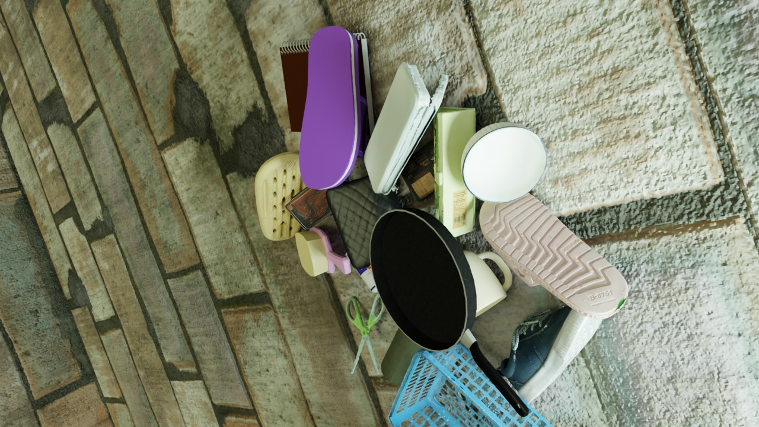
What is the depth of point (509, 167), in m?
0.734
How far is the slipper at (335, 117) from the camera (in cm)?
92.7
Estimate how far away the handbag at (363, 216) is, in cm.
96.9
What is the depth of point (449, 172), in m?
0.779
